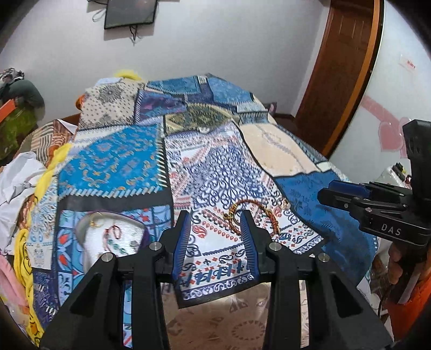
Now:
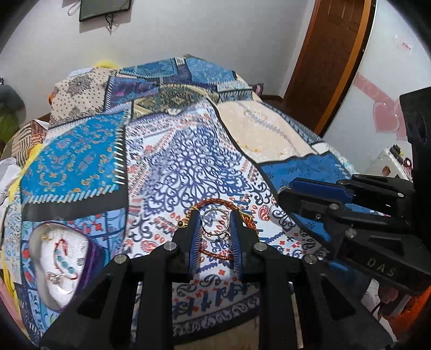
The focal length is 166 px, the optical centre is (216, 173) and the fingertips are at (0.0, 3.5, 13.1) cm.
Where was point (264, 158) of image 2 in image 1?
[278, 173]
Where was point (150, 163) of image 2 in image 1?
[190, 172]
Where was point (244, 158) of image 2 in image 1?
[263, 172]
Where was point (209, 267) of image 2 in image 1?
[241, 244]
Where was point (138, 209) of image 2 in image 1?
[187, 204]
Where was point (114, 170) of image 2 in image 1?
[158, 174]
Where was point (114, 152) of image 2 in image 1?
[156, 160]
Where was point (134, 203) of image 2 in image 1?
[178, 201]
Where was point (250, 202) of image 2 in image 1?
[268, 203]
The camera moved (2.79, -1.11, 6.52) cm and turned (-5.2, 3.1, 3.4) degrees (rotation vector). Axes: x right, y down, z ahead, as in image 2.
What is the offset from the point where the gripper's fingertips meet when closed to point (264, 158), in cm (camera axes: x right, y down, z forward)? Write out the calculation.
Same point in image 1: (278, 173)
Lens distortion: small
Without the rotation = (278, 173) rotated by (5.2, -3.1, -3.4) degrees = (268, 155)
Shift in x = 268 - 264 = 4 px, too small to triangulate
Depth: about 21.3 cm
Right of the camera: about 6.4 cm
Down from the camera: about -2.0 cm
From the fingertips = (right, down, depth) - fingertips = (6.4, -2.0, 21.3) - (0.0, 3.5, 13.1) = (6.4, -5.5, 8.2) cm
Between the fingers? no
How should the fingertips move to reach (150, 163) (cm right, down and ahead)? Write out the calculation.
Same point in image 1: (190, 172)
Lens distortion: too large to triangulate
Depth: about 20.7 cm
Right of the camera: about -8.7 cm
Down from the camera: about -1.3 cm
From the fingertips = (right, down, depth) - fingertips = (-8.7, -1.3, 20.7) - (0.0, 3.5, 13.1) = (-8.7, -4.8, 7.6) cm
Between the fingers? no
